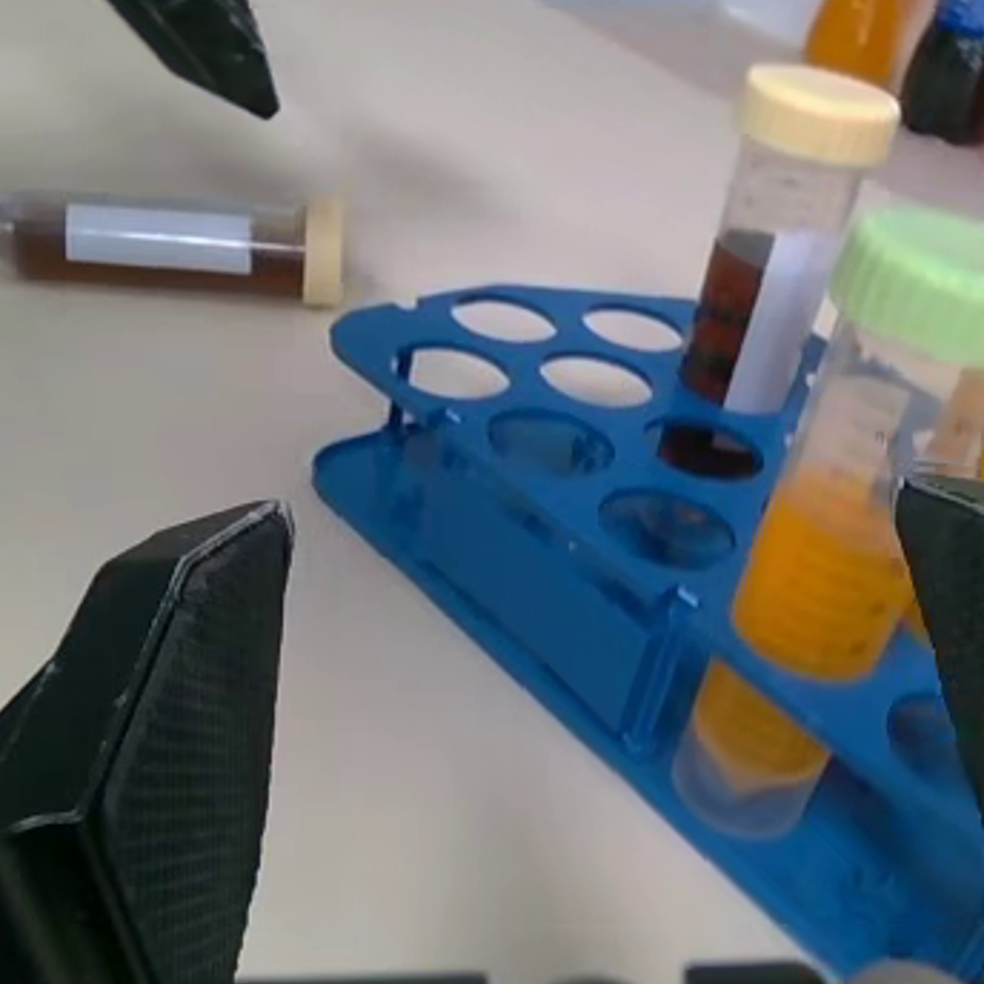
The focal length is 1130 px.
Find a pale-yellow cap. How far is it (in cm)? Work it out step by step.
Location: (813, 112)
Opposite edges: (744, 97), (894, 134)
Size in the image = √((894 - 744)² + (134 - 97)²) = 154 px
Physical size ≈ 3.2 cm
Distance from the camera = focal length × physical size / size in the image = 1130 × 3.2 / 154 = 23.5 cm
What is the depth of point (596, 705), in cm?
22.7
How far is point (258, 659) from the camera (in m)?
0.093
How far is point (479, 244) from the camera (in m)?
0.436
